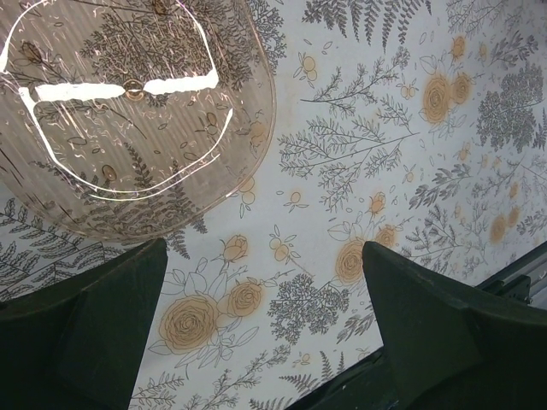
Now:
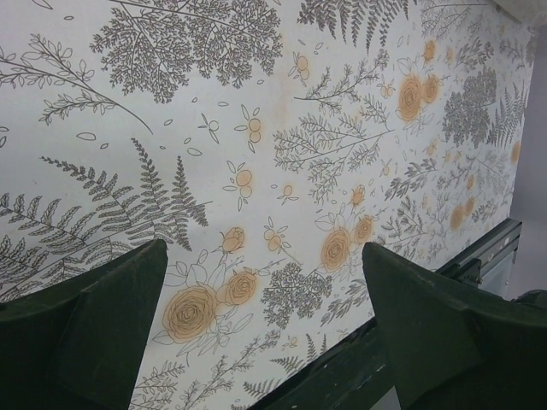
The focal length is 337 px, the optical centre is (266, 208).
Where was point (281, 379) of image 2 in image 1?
[292, 398]
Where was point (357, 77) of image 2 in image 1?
[373, 77]
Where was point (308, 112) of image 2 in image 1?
[317, 115]
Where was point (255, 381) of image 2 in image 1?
[262, 399]
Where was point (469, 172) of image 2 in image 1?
[512, 179]
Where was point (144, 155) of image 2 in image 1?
[138, 160]
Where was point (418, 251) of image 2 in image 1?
[451, 265]
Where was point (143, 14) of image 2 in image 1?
[134, 19]
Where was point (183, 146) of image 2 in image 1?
[179, 150]
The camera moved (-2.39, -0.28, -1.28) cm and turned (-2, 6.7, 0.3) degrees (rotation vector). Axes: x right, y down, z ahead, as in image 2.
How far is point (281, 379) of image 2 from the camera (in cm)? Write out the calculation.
Match in image 1: (292, 398)
Lens distortion: small
With the camera's turn undone = (292, 398) rotated by (2, -6.7, -0.3) degrees = (253, 382)
Shift in x = 253 - 281 = -28 px
Pixels from centre = 253 - 266 = -13 px
Depth = (focal length * move right - pixels from centre * move ahead) / shift = (337 * (-2.39) - (-13) * (-1.28)) / (-28) = (-805.43 - 16.64) / (-28) = -822.07 / (-28) = 29.4 cm
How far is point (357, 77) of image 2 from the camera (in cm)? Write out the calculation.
Match in image 1: (373, 77)
Lens distortion: small
With the camera's turn undone = (373, 77) rotated by (2, -6.7, -0.3) degrees = (331, 67)
Shift in x = 331 - 357 = -26 px
Pixels from centre = 331 - 266 = 65 px
Depth = (focal length * move right - pixels from centre * move ahead) / shift = (337 * (-2.39) - 65 * (-1.28)) / (-26) = (-805.43 - (-83.2)) / (-26) = -722.23 / (-26) = 27.8 cm
